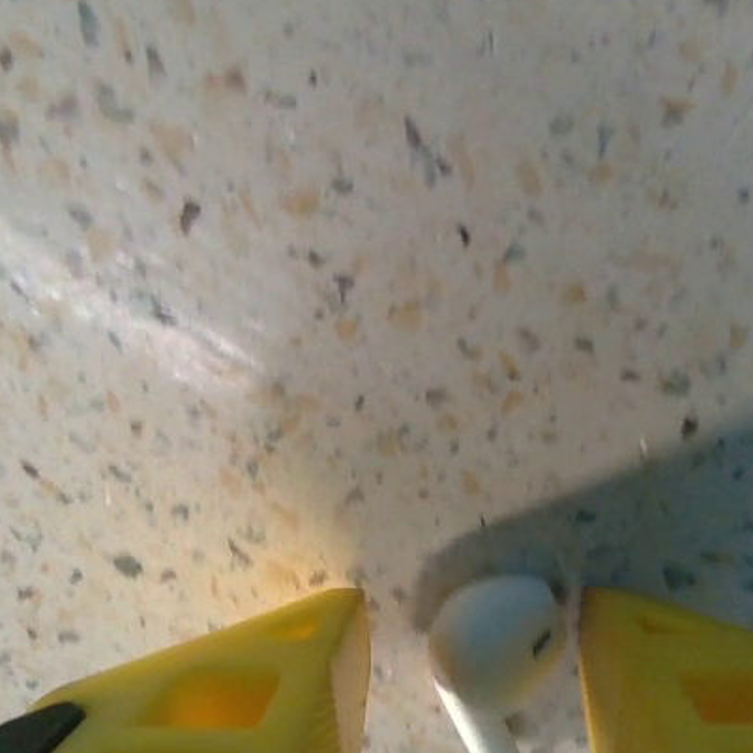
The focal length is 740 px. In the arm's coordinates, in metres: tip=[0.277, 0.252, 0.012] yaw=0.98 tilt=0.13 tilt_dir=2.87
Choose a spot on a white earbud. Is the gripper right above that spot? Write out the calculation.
White earbud: at (495, 637)
Where the gripper would land: (474, 626)
Gap right in the picture ≈ 0.003 m
Gap up in the picture ≈ 0.003 m
Picture right, in the arm's axes = (cos(yaw), sin(yaw)) = (cos(0.98), sin(0.98)) = (0.557, 0.830)
Picture up, in the arm's axes = (-sin(yaw), cos(yaw)) = (-0.830, 0.557)
Move = gap right × picture right + gap up × picture up = 0.003 × (0.557, 0.830) + 0.003 × (-0.830, 0.557) = (-0.001, 0.004) m
Goal = tip + move = (0.277, 0.252) + (-0.001, 0.004) = (0.276, 0.256) m
Distance to move = √((-0.001)² + 0.004²) = 0.004 m
Lined up (within 0.02 m)? 0.004 < 0.02, so yes
